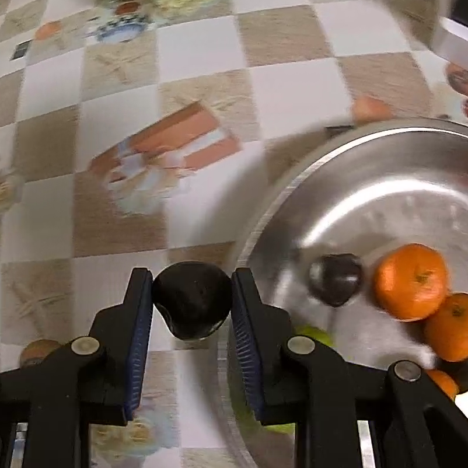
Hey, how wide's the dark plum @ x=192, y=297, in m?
0.026 m

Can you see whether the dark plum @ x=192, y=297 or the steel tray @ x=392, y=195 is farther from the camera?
the steel tray

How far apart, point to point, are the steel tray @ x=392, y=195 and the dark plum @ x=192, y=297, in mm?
144 mm

